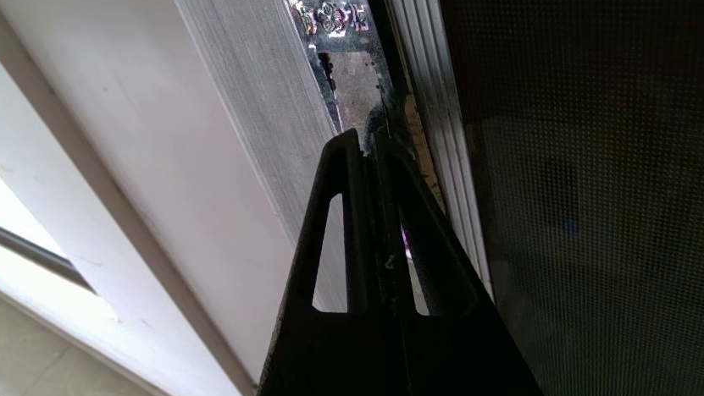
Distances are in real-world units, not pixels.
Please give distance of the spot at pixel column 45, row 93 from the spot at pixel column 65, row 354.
169.5 centimeters
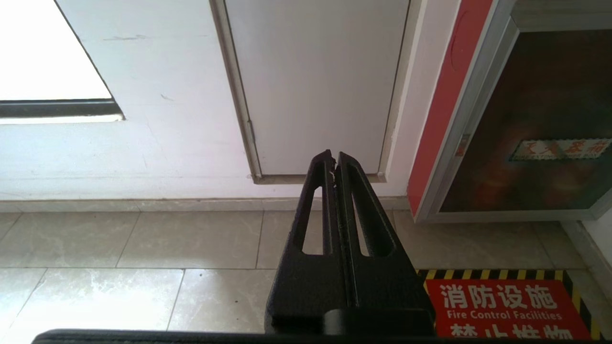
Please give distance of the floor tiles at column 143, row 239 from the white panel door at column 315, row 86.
102.0 centimeters
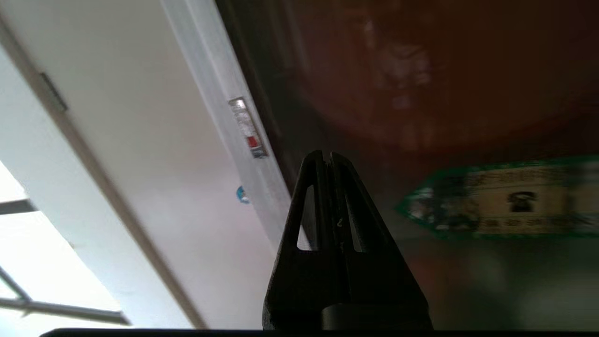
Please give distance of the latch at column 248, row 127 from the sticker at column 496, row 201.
31.1 centimeters
